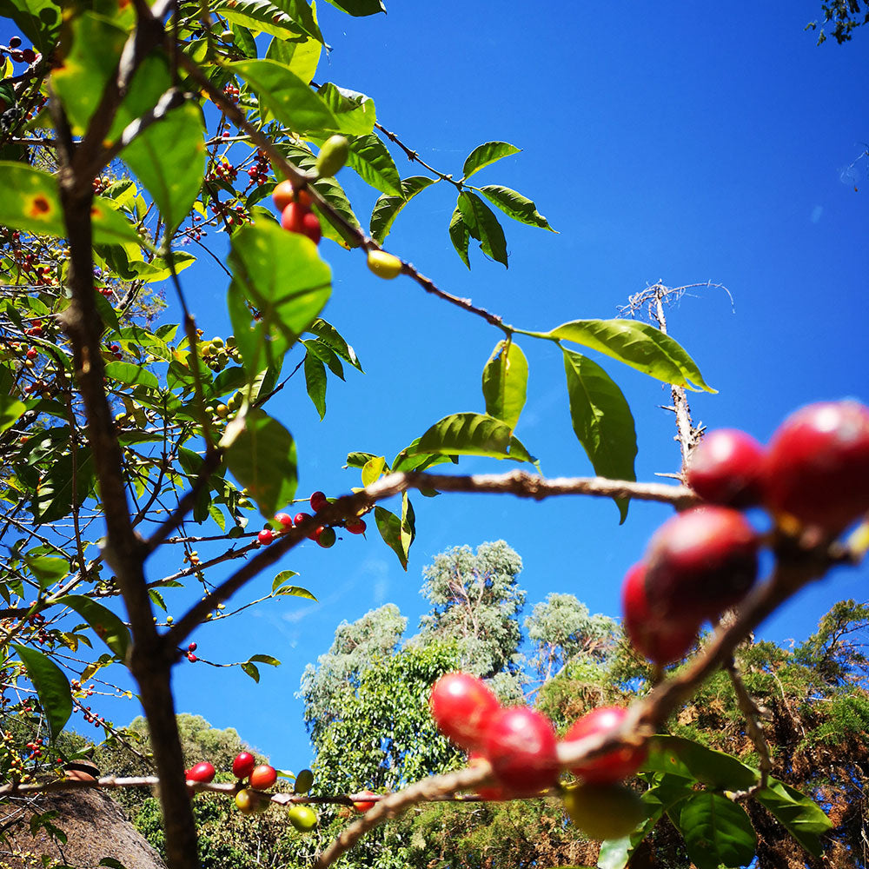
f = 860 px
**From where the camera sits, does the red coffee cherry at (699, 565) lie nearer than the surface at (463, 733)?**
yes

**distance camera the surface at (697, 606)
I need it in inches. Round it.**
4 in

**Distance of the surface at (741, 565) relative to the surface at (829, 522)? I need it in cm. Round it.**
1 cm

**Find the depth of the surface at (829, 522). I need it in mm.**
93 mm

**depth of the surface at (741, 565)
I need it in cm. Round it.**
10 cm

